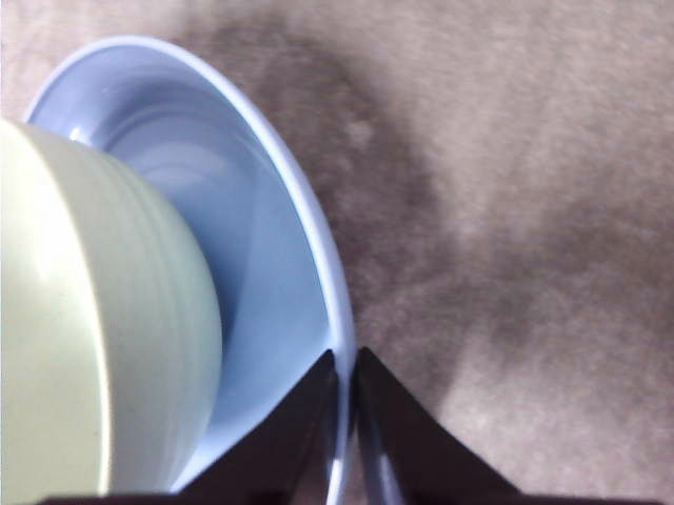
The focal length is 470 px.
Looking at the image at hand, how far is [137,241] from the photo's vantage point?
0.118 metres

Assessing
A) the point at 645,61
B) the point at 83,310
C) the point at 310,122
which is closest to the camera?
the point at 645,61

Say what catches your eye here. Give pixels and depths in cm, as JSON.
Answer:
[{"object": "blue plate", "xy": [274, 263], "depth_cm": 14.9}, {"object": "green bowl", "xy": [95, 326], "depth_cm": 9.9}]

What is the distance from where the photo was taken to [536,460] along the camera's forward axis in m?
0.122

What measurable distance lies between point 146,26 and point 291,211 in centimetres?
11.5

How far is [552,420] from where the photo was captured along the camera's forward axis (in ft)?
0.389

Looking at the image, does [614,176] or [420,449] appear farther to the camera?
[614,176]

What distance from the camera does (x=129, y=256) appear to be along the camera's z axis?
113 millimetres

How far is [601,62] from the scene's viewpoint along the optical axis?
10.7cm

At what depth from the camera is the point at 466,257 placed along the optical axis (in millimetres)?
127

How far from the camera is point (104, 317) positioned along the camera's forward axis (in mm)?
101

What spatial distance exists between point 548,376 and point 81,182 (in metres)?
0.123

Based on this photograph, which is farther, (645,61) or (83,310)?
(83,310)

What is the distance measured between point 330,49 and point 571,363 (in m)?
0.111

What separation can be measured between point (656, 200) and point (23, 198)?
0.194 metres

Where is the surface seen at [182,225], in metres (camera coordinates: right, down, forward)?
(-0.049, -0.008, 0.144)

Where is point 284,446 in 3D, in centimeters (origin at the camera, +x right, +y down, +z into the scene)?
(-1.0, 3.2, 7.8)

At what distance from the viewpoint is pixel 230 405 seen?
0.161m
